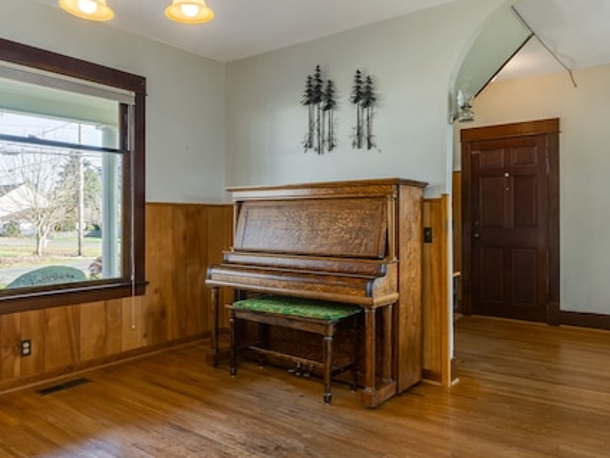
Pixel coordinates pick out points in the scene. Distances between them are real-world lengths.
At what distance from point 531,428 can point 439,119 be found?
1.99 meters

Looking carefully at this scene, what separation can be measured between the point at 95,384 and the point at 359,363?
1831mm

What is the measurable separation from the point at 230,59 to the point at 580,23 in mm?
3003

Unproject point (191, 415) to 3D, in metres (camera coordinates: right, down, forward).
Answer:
(-0.66, 1.08, 2.80)

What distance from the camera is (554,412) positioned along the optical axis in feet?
9.13

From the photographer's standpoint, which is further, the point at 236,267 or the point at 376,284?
the point at 236,267

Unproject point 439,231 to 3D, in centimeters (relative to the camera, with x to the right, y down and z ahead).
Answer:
(94, 2, 327)

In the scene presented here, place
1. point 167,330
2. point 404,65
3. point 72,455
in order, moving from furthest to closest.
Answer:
1. point 167,330
2. point 404,65
3. point 72,455

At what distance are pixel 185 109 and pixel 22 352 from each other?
2337 millimetres

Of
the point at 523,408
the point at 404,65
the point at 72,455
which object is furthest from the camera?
the point at 404,65

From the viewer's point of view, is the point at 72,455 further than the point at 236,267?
No

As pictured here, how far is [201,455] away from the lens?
2.33m

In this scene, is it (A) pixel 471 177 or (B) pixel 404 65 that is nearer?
(B) pixel 404 65

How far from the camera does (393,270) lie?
3.01 metres

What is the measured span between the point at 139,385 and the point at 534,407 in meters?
2.57

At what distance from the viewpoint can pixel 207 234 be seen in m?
4.52

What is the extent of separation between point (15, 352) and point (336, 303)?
2.18 meters

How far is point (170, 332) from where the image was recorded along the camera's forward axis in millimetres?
4206

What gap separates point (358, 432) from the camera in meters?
2.57

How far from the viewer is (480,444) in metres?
2.41

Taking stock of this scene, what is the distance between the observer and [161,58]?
4.12 meters

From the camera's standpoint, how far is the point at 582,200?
4831 mm

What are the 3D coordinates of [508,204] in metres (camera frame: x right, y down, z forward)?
(2.28, -0.27, 5.23)
